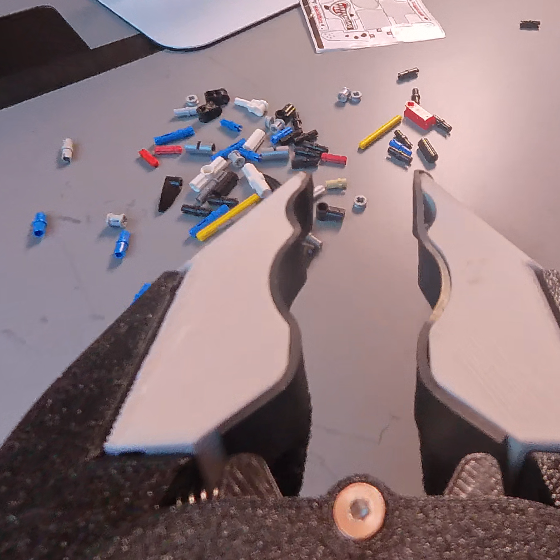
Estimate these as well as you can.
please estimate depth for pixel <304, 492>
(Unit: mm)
It's roughly 181mm from the lens.

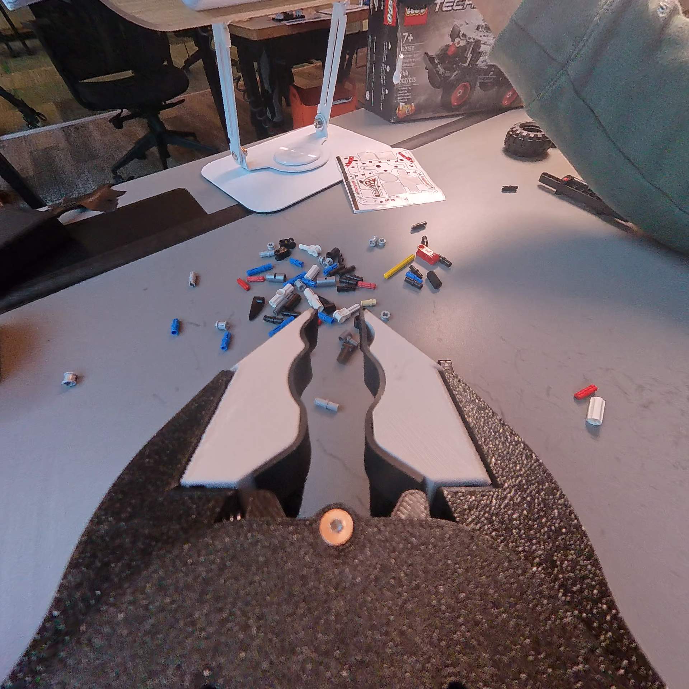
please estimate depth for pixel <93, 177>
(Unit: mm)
It's roughly 1894mm from the lens.

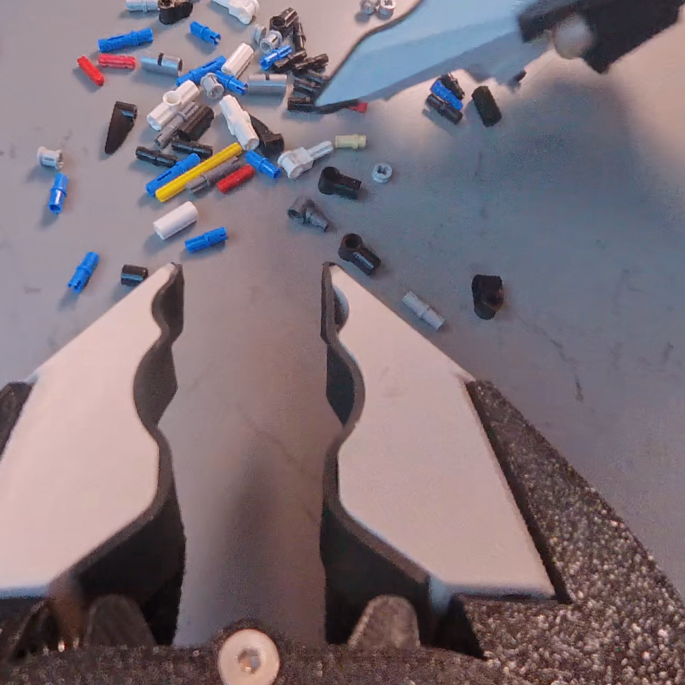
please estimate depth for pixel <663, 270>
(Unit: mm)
It's roughly 221mm from the lens.

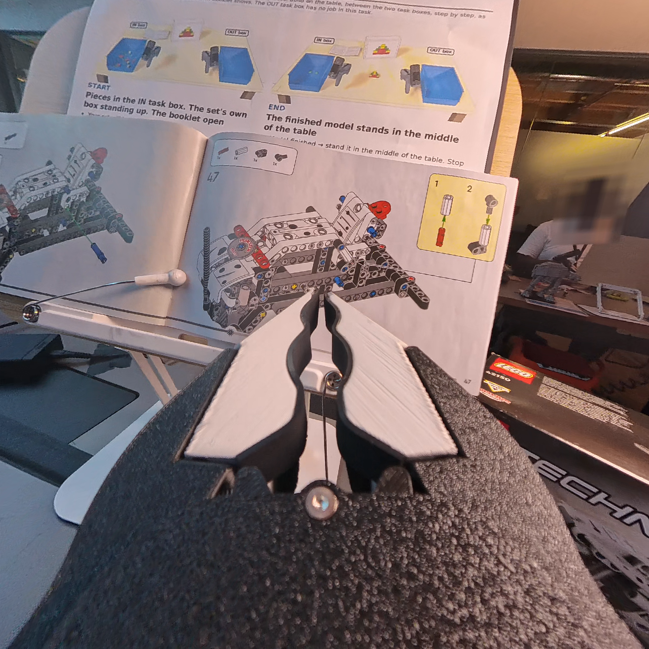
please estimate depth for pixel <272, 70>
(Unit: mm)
It's roughly 181mm from the lens.

